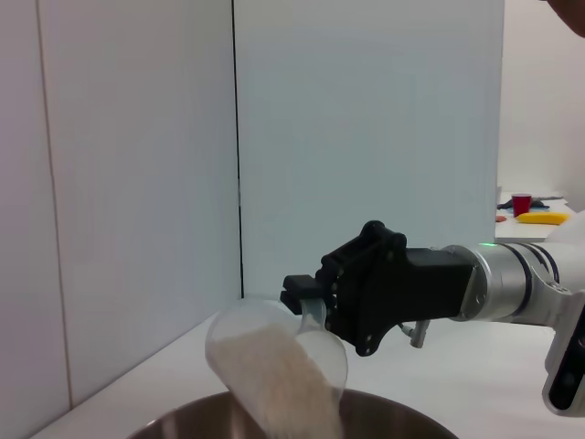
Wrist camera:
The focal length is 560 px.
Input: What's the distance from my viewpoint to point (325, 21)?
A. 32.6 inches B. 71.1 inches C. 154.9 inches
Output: A. 32.6 inches
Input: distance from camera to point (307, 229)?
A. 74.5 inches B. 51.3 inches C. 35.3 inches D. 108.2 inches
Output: C. 35.3 inches
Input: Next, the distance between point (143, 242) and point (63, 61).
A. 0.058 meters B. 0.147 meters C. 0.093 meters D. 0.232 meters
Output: D. 0.232 meters
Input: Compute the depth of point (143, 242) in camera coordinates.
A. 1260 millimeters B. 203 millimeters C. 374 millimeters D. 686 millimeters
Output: D. 686 millimeters
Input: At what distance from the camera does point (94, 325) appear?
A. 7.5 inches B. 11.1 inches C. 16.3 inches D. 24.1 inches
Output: D. 24.1 inches
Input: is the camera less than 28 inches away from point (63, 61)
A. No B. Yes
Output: B. Yes
